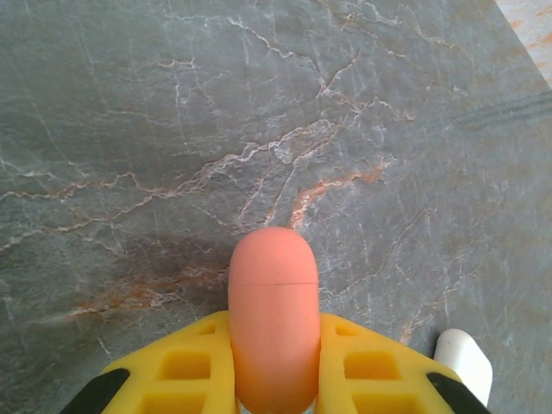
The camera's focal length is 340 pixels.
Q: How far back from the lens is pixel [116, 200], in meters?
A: It's roughly 0.100 meters from the lens.
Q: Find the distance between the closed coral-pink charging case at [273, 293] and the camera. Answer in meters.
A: Around 0.068 meters.
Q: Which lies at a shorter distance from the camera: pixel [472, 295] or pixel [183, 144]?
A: Pixel [183, 144] is nearer.
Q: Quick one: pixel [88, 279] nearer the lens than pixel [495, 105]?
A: Yes.
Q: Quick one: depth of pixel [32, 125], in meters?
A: That's 0.088 meters.
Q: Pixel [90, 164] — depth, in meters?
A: 0.096 meters, roughly.
